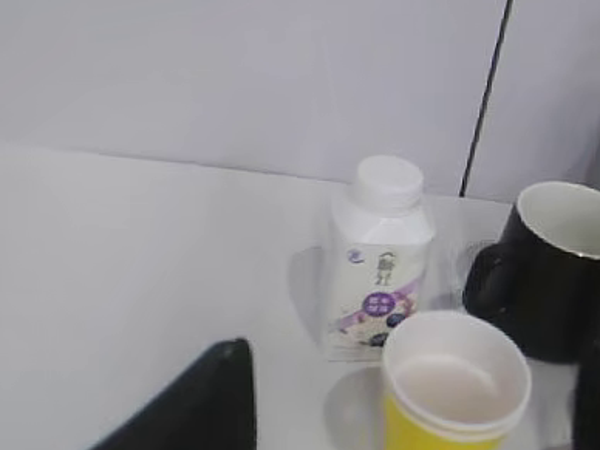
Operator: Where in the image do you see the yellow cup, and how far from the camera (in centimetres)?
Robot: column 450, row 427, 33.5 cm
